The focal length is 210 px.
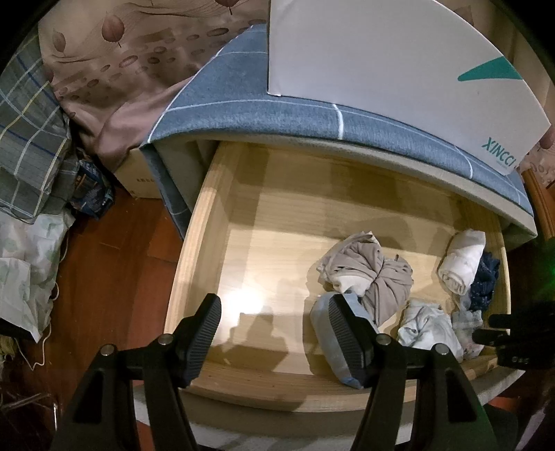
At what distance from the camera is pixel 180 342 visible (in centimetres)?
7.1

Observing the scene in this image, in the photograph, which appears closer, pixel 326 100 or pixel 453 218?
pixel 326 100

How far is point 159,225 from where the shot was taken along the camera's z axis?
0.582 meters

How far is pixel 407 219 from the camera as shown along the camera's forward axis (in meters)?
0.260

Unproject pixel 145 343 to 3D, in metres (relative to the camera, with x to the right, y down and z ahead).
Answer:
(-0.351, 0.284, 0.454)

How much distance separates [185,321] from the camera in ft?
0.275

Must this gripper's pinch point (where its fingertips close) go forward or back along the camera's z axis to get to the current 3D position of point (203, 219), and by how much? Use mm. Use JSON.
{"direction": "forward", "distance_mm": 36}

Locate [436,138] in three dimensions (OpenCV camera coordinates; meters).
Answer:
(0.135, -0.083, 0.124)

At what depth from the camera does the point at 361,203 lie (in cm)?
26.4

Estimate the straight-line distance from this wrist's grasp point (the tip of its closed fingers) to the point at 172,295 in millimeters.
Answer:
77

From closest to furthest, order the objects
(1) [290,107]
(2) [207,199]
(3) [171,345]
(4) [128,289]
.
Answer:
(3) [171,345] < (1) [290,107] < (2) [207,199] < (4) [128,289]

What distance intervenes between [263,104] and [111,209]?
75.0cm

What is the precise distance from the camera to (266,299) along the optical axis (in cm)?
21.6

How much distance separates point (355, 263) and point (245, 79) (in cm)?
19.1

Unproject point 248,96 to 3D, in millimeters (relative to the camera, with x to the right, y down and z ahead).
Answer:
(-19, -101, 127)

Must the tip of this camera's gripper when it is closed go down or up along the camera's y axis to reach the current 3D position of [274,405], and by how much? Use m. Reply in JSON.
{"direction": "down", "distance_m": 0.082}

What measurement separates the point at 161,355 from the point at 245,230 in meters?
0.189

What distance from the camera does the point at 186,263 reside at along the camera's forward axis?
152 millimetres

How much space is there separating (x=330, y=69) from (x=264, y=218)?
176mm

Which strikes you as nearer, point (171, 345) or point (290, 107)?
point (171, 345)

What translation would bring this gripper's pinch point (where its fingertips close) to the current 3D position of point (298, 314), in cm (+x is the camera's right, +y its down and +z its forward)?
(2.6, 4.3, 8.1)

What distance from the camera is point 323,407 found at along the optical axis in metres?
0.116

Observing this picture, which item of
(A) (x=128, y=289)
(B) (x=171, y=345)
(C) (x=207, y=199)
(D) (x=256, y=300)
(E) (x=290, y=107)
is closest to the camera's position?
(B) (x=171, y=345)

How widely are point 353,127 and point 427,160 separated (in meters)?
0.063

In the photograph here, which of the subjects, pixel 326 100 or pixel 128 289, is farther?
pixel 128 289

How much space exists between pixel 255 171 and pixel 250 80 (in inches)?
5.39

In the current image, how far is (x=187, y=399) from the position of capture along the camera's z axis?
0.107 metres
